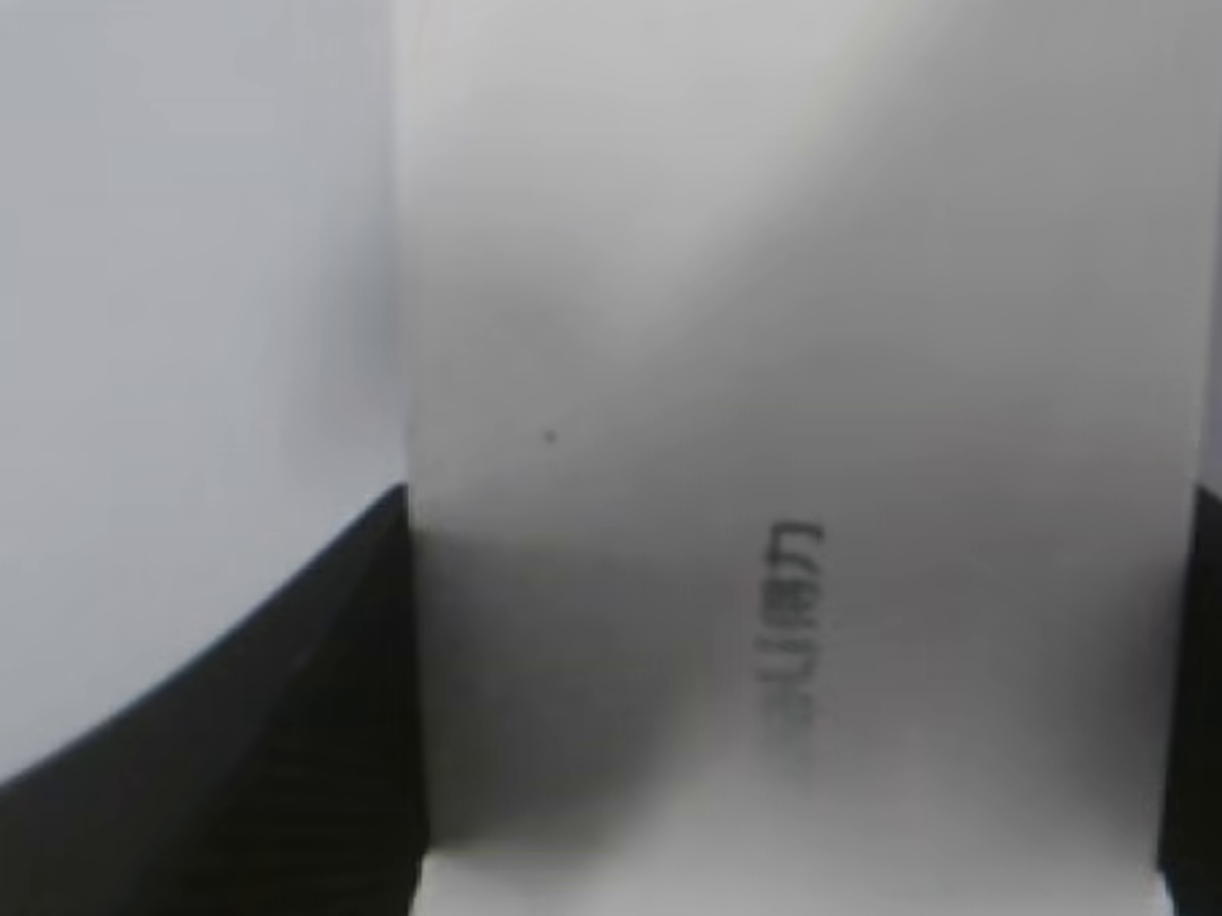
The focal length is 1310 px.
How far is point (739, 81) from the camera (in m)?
0.09
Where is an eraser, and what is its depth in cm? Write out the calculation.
Pixel: (812, 369)
Endpoints: (406, 372), (1204, 372)
Span in pixels = 1204 - 406 = 798 px
Actual span ≈ 5.9 cm
Depth = focal length · actual span / span in pixels = 1310 · 5.9 / 798 = 9.7 cm
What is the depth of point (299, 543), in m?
0.16
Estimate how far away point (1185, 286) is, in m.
0.10
